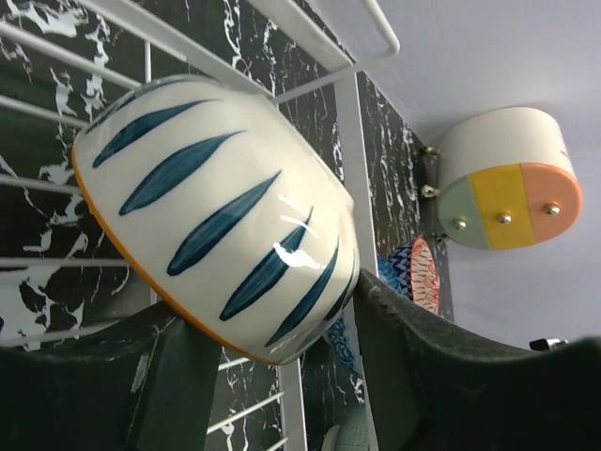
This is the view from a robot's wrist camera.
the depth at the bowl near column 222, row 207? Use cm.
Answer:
9.0
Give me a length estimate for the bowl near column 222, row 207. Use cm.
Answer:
8.9
